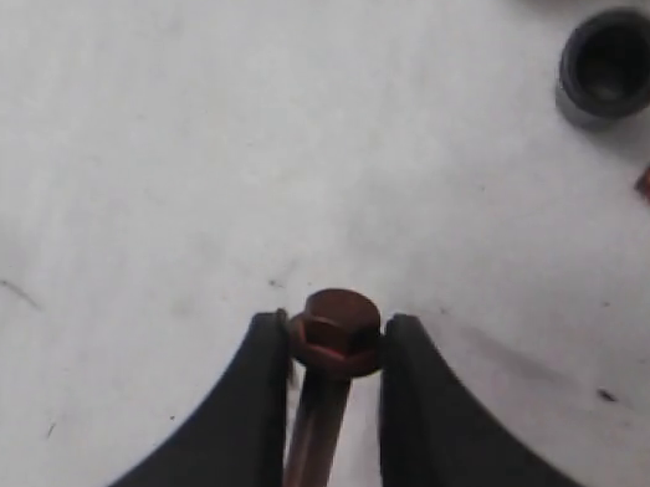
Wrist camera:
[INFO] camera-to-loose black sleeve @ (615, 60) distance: 14.5cm
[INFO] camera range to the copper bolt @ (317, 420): 11.5cm
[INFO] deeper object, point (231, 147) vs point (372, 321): point (231, 147)
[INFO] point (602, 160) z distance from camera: 15.3cm
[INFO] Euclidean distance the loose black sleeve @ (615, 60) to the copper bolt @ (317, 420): 11.0cm
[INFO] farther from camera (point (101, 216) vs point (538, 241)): point (101, 216)
